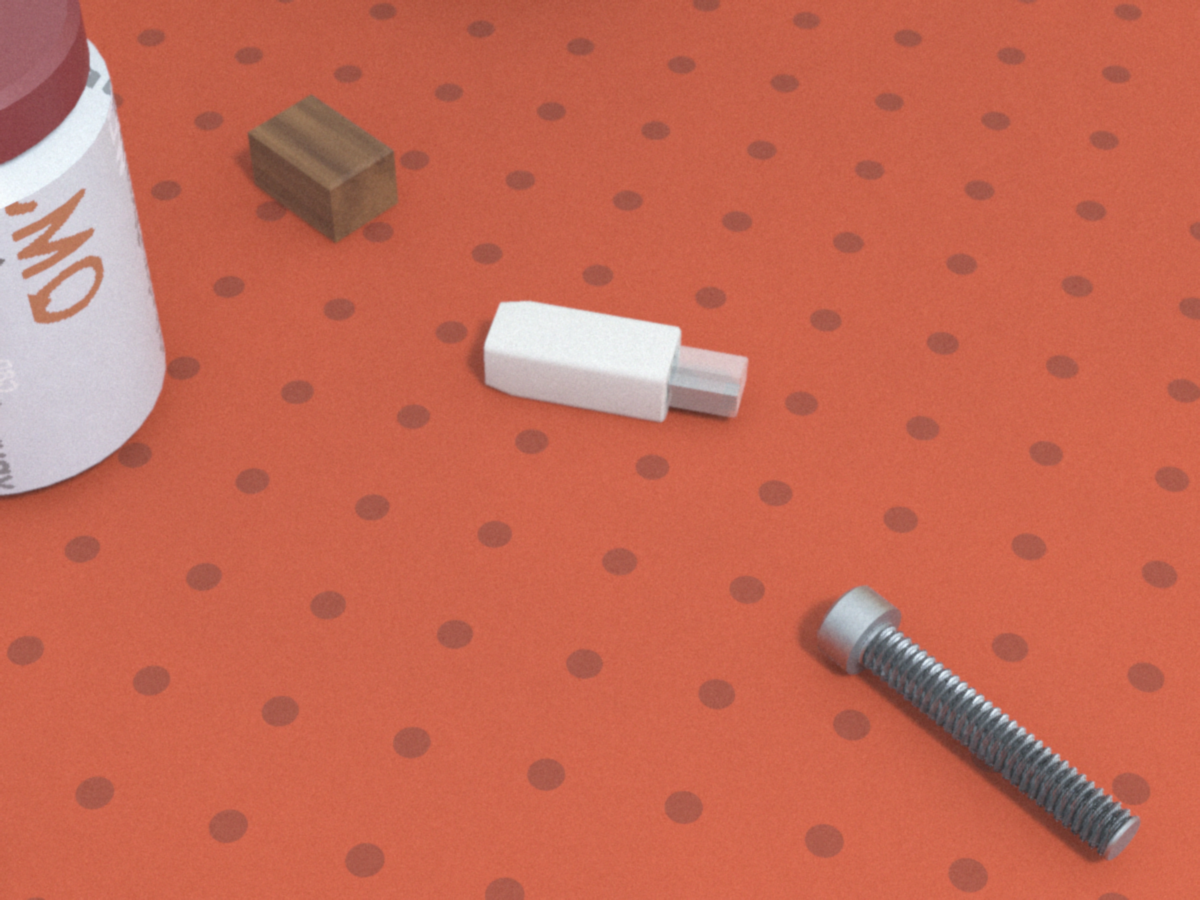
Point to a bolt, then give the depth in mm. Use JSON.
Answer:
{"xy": [970, 718], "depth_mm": 398}

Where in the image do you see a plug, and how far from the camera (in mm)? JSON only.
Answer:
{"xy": [607, 363], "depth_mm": 453}

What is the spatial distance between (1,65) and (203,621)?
11.3 centimetres

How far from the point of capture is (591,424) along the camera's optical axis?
461 mm

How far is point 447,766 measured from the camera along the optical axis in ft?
1.325

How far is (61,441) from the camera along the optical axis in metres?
0.434

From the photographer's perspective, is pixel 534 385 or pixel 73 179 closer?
pixel 73 179

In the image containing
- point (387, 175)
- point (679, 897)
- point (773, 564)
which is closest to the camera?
point (679, 897)

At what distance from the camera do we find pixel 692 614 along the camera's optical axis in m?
0.428

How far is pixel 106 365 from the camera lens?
0.432 m

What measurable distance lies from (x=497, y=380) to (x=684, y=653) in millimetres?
78

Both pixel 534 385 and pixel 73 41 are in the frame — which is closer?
pixel 73 41

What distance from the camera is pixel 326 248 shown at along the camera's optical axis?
0.497 m

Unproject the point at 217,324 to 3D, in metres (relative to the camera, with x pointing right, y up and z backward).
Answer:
(-0.084, 0.028, -0.480)

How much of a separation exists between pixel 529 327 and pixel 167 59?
0.143 m

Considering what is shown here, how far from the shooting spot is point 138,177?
51.2 cm

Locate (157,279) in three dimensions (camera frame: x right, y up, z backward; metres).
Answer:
(-0.100, 0.038, -0.490)

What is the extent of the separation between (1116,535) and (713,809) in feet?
0.350

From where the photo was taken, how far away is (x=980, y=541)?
1.446 feet
